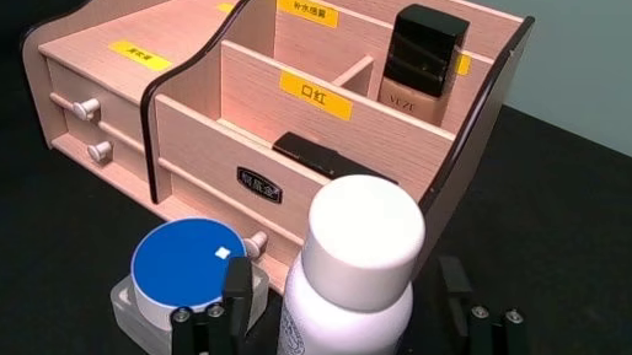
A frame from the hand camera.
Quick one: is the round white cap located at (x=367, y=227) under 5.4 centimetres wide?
yes

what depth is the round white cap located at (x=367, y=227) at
5.3 inches

